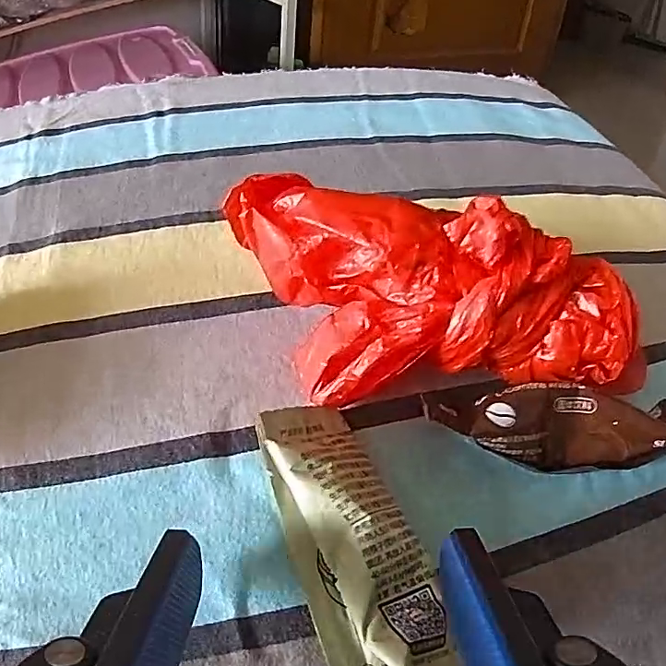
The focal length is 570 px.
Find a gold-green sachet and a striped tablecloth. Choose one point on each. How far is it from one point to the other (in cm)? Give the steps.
Gold-green sachet: pixel (369, 562), depth ~ 11.9 cm
Striped tablecloth: pixel (9, 562), depth ~ 12.4 cm
Offset across the image ~ 9.0 cm
Depth offset = 12.4 - 11.9 = 0.5 cm
Distance = sqrt(offset across the image**2 + depth offset**2) = sqrt(9.0**2 + 0.5**2) = 9.0 cm
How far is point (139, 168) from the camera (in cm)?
23.3
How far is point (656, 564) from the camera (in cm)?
13.6
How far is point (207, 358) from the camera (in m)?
0.169
